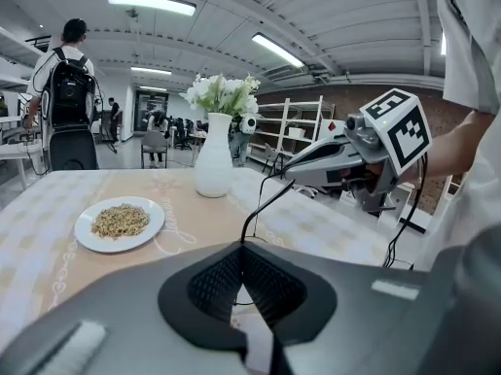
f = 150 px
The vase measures 2.9 inches across.
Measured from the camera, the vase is 13.2 inches away.
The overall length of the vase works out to 7.8 inches.
